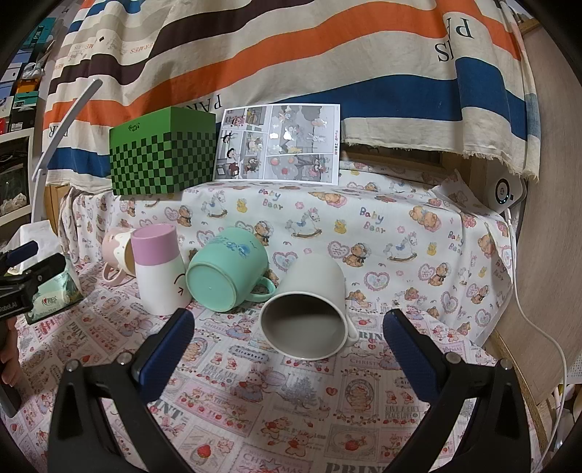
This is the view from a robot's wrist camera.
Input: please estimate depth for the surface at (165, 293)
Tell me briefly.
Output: It's 24.3 cm away.
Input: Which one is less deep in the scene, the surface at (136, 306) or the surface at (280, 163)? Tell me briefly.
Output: the surface at (136, 306)
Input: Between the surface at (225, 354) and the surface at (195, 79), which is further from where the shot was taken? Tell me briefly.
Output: the surface at (195, 79)
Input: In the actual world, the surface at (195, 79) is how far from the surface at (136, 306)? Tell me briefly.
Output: Close to 41.6 cm.
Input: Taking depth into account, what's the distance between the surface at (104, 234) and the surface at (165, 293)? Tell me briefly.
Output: I get 33.2 cm.
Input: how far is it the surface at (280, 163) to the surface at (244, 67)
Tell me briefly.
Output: Roughly 22.1 cm in a straight line.
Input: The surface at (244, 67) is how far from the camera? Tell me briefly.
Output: Looks like 32.6 cm.
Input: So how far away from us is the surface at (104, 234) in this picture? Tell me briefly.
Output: Depth: 39.5 cm.
